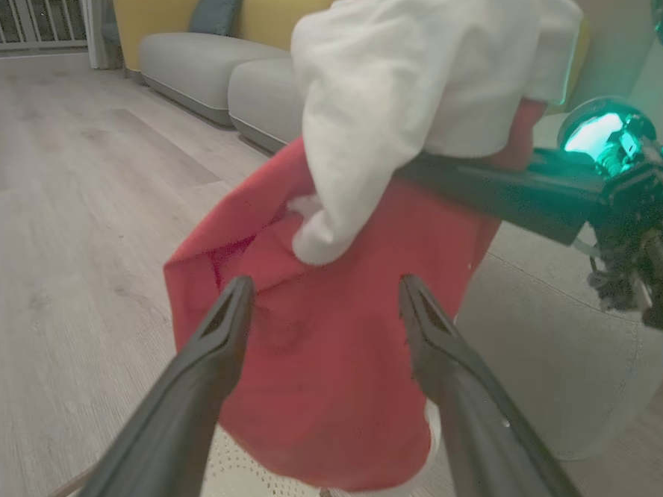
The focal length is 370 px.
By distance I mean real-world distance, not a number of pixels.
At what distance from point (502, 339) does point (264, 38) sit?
8.366 ft

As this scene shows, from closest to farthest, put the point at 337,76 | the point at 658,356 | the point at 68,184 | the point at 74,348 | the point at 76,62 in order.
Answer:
the point at 337,76
the point at 658,356
the point at 74,348
the point at 68,184
the point at 76,62

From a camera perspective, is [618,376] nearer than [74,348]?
Yes

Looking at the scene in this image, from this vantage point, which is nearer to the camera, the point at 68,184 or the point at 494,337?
the point at 494,337

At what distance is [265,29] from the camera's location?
7.804 feet

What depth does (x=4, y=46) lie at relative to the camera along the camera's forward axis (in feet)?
10.272

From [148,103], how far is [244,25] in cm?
88.5

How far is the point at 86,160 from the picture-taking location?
153.2cm

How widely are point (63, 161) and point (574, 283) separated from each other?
5.992 ft

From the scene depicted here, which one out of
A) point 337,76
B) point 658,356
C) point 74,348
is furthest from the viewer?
point 74,348

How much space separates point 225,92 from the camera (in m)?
1.825

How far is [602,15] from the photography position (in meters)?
1.171

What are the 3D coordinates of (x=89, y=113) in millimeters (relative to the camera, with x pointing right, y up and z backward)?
(-1416, 791, -2089)

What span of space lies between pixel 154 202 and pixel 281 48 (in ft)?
5.136

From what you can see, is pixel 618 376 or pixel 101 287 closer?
pixel 618 376

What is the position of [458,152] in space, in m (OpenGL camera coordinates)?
(0.054, 0.041, -0.152)

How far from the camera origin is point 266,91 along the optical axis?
152.1cm

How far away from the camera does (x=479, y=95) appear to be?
0.440ft

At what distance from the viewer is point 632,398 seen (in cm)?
42.4

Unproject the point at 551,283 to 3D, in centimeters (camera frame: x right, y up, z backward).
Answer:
(26.6, -4.3, -43.4)

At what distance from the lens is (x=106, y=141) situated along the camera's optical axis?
1.731 meters

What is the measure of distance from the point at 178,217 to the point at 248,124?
712 mm

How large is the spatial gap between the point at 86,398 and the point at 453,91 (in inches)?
30.34
